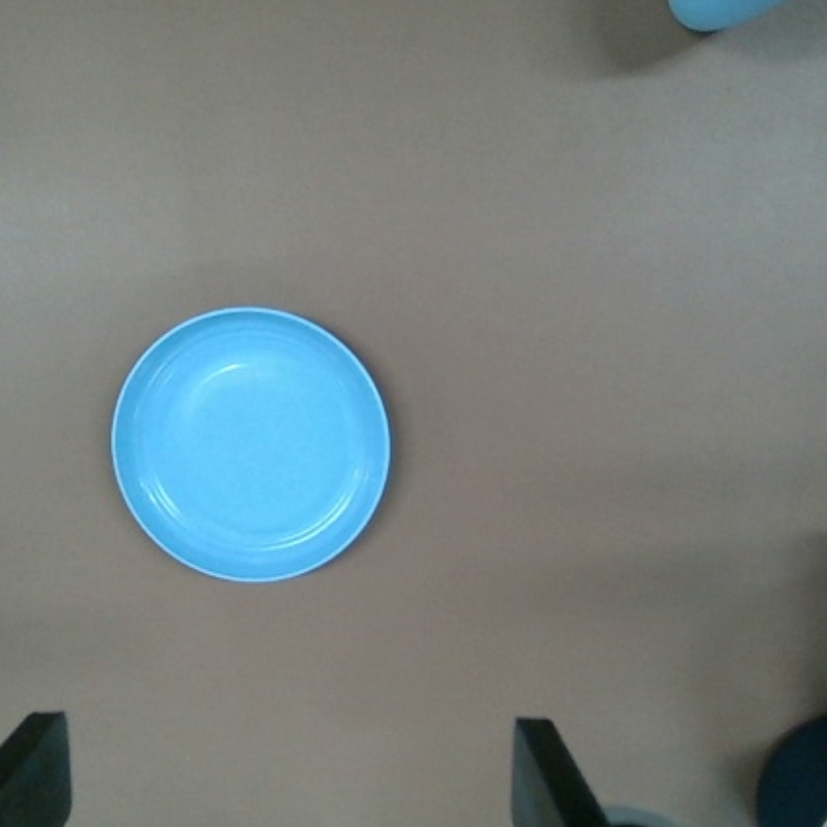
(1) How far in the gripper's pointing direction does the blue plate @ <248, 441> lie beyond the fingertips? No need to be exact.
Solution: Estimated 16in.
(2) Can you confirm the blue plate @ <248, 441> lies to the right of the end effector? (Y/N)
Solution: N
